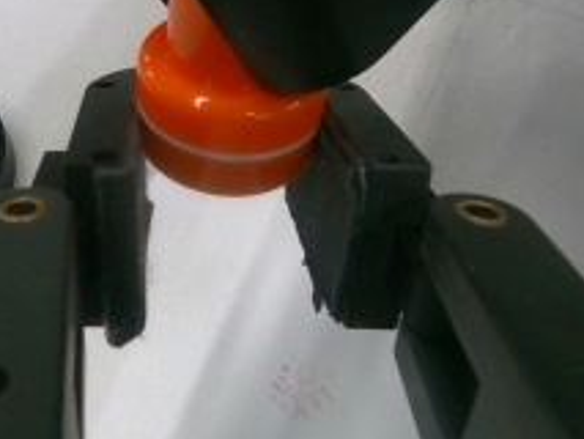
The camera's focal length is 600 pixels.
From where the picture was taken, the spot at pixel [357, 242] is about 3.4 inches away.
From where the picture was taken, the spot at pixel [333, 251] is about 3.6 inches away.
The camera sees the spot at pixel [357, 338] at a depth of 6.5 inches.
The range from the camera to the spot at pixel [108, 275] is 2.9 inches.
